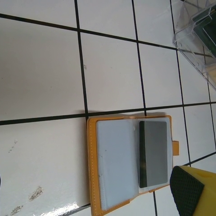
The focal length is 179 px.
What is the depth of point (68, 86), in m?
0.195
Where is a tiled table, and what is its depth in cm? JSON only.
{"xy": [30, 76], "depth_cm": 17.4}
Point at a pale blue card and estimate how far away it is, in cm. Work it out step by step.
Pixel: (115, 164)
Endpoints: (116, 120), (119, 203)
Apparent size = √((119 − 116)² + (203 − 120)²) = 83 px
True size ≈ 9.5 cm
Distance from the camera = focal length × true size / apparent size = 179 × 9.5 / 83 = 20.5 cm
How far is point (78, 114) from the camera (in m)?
0.199
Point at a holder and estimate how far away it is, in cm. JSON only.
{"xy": [92, 171], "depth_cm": 18.7}
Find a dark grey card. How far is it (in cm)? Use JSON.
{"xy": [154, 153], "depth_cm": 23.8}
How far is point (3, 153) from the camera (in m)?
0.156
